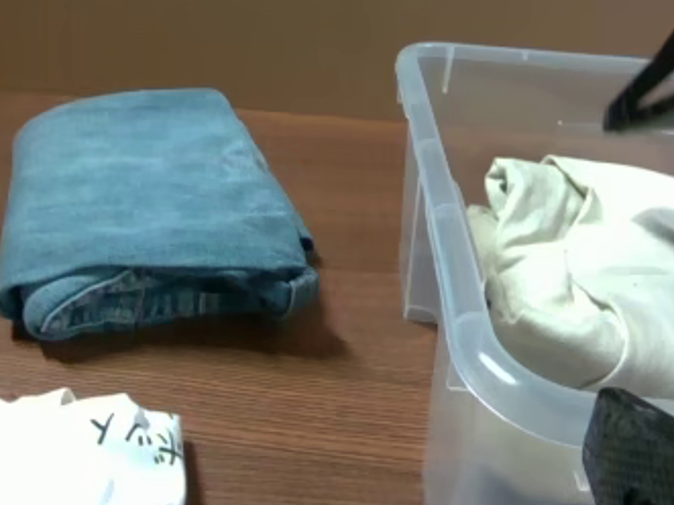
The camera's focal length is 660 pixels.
* **delta to the white garment near (64, 477) (gripper frame):** left: 3.0 inches, then down: 5.2 inches, then forward: 4.0 inches
* **jaw tips to the blue cloth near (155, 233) forward along the gripper's pointing direction:** 9.3 inches
* **the blue cloth lateral side relative to the gripper:** left
